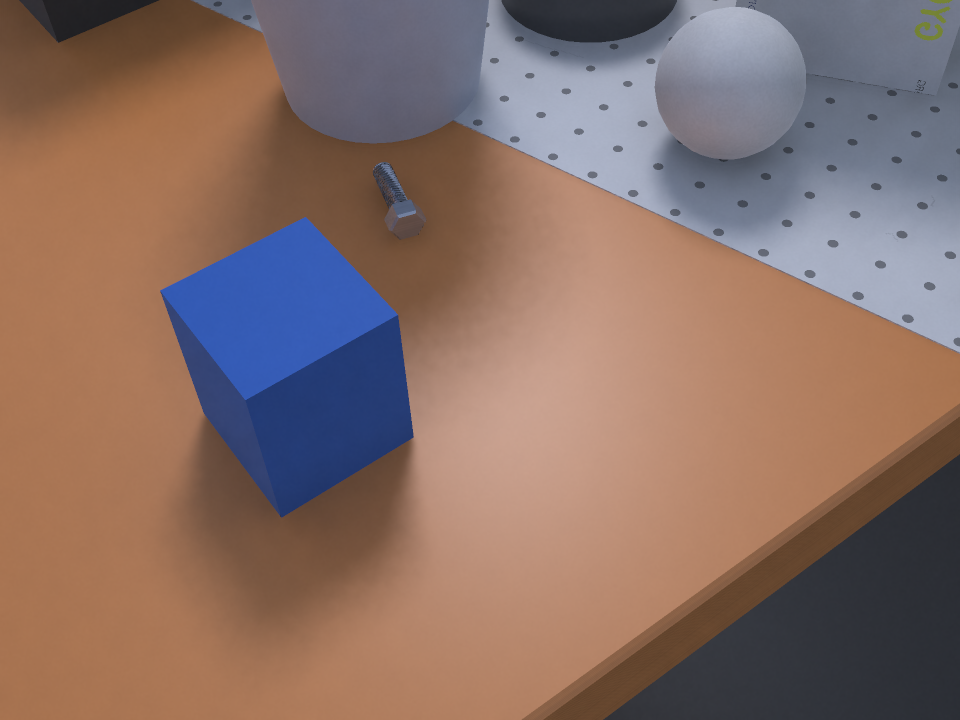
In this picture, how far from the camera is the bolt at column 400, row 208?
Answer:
31.9 cm
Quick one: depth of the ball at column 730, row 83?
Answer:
31.0 cm
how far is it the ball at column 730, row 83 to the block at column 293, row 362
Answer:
14.5 cm
